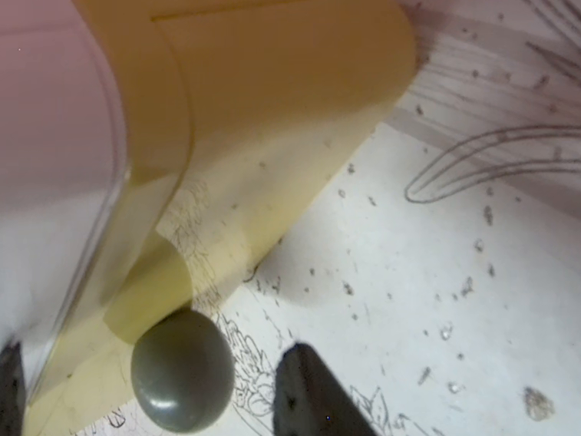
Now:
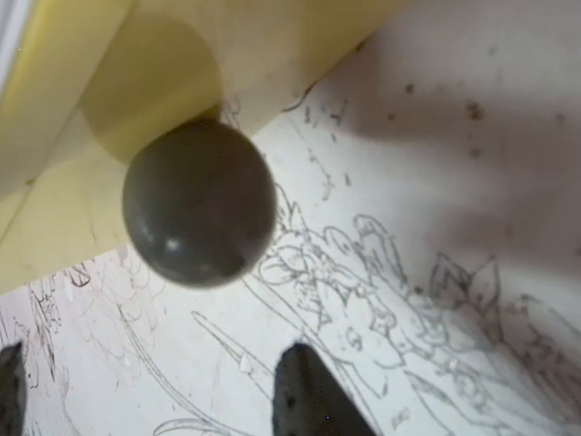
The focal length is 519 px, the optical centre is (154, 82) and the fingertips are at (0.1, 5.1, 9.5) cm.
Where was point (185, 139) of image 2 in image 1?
[166, 329]
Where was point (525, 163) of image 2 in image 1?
[380, 325]
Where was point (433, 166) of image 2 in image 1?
[335, 324]
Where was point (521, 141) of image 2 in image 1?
[375, 310]
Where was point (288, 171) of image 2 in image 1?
[254, 327]
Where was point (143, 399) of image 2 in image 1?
out of view
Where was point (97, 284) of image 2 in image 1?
[132, 424]
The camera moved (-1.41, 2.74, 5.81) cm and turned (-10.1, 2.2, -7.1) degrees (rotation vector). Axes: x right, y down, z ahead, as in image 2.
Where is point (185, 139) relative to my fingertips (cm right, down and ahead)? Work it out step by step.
Match in image 1: (166, 329)
Lens distortion: small, but non-square pixels can throw off triangulation
Depth by eye ≈ 9.4 cm
Right of the camera = (x - centre x) · depth / focal length = (185 - 154) · 9.4 / 519 = 0.6 cm
Down from the camera = (y - centre y) · depth / focal length = (139 - 82) · 9.4 / 519 = 1.0 cm
Offset = (right, down, depth) - fingertips = (0.6, 1.0, 9.4) - (0.1, 5.1, 9.5) = (0.5, -4.1, -0.1) cm
Between the fingers? no
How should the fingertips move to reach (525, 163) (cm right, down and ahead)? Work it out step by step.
Match in image 1: (380, 325)
Lens distortion: small
Without the rotation = (380, 325) rotated by (10.1, -2.2, 7.1) degrees = (319, 241)
Disparity in x = 319 - 525 = -206 px
Pixels from centre = 319 - 154 = 165 px
Depth = (focal length · move right - pixels from centre · move ahead) / disparity = (519 · (-1.41) - 165 · 5.81) / (-206) = (-731.79 - 958.65) / (-206) = -1690.44 / (-206) = 8.2 cm
Right of the camera = (x - centre x) · depth / focal length = (525 - 154) · 8.2 / 519 = 5.9 cm
Down from the camera = (y - centre y) · depth / focal length = (163 - 82) · 8.2 / 519 = 1.3 cm
Offset = (right, down, depth) - fingertips = (5.9, 1.3, 8.2) - (0.1, 5.1, 9.5) = (5.8, -3.8, -1.3) cm
Between the fingers? no
